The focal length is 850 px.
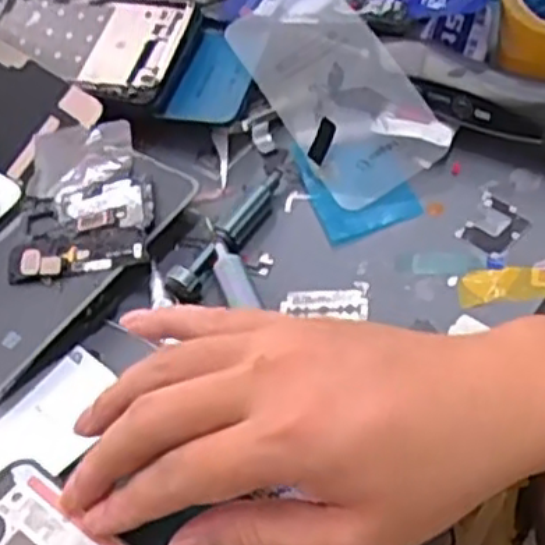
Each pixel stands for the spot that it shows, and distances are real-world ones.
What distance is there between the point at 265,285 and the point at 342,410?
0.151 m

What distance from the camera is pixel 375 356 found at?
29.4cm

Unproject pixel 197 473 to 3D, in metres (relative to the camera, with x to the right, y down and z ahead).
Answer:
(-0.026, 0.070, 0.298)

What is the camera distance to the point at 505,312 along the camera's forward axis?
0.390m

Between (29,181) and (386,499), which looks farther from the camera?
(29,181)

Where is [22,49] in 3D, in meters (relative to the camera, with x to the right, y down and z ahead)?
(-0.150, -0.134, 0.526)

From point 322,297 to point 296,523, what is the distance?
139 mm

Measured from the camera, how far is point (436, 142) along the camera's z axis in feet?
1.486

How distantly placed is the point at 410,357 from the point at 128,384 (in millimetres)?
111

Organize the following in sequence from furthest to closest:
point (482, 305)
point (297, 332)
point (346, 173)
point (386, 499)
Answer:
point (346, 173)
point (482, 305)
point (297, 332)
point (386, 499)

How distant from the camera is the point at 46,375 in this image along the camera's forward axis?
0.406 metres

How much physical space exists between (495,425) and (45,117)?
0.321 m

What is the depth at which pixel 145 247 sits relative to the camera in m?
0.422

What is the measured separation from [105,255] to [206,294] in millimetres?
53

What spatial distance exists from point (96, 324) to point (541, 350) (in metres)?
0.215

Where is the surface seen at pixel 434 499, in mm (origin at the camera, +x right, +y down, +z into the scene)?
(56, 78, 287)

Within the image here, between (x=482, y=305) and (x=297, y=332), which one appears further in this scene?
(x=482, y=305)

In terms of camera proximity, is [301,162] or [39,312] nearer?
[39,312]

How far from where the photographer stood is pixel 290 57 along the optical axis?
47.8 centimetres

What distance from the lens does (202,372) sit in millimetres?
316

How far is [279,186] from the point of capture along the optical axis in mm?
460

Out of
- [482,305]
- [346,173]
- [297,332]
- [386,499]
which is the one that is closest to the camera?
[386,499]

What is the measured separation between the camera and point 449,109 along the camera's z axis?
1.461ft
